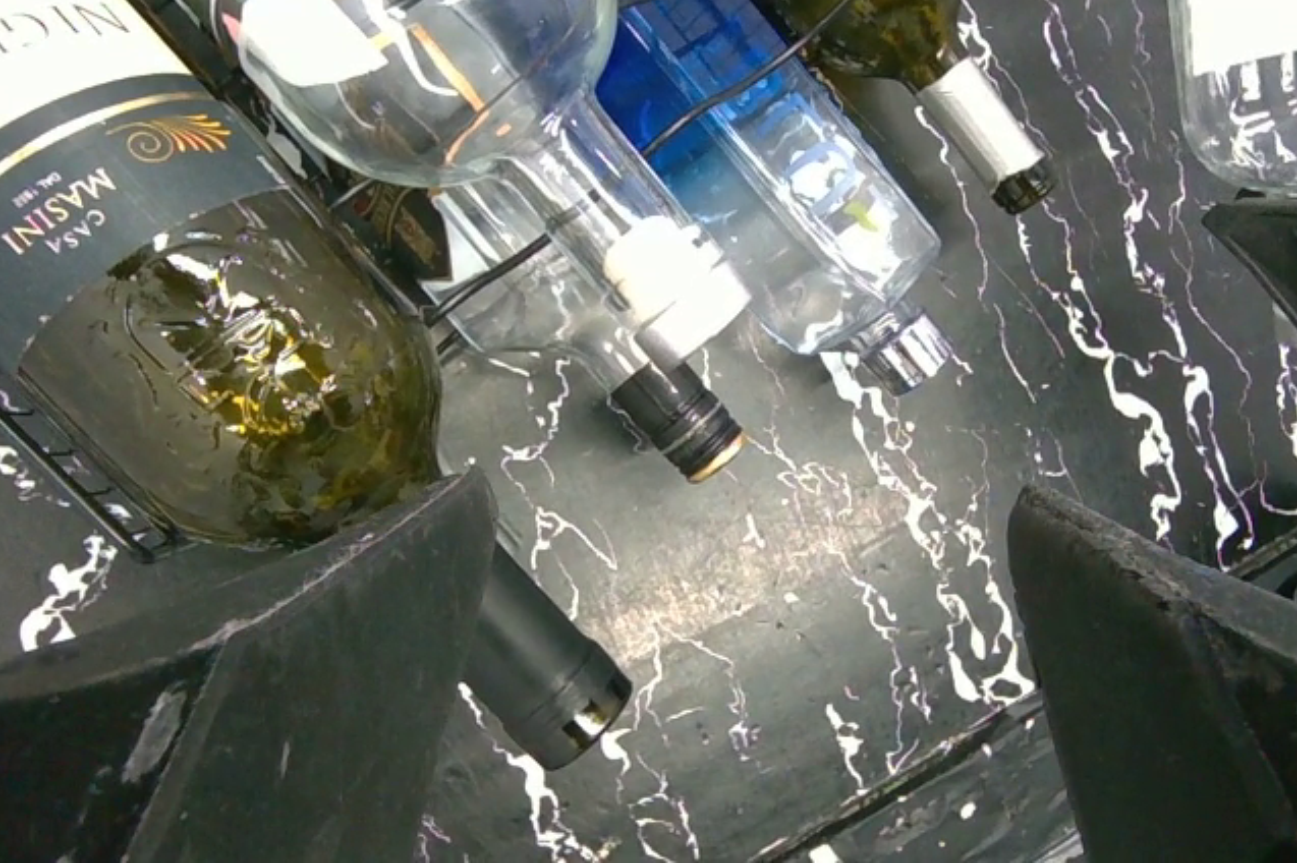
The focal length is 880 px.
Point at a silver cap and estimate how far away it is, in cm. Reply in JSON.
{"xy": [909, 355], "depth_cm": 35.3}
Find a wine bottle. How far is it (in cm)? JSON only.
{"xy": [129, 263], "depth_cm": 17.2}
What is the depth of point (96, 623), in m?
0.316
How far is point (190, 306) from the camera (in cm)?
17.8
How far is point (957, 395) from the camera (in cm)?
43.1
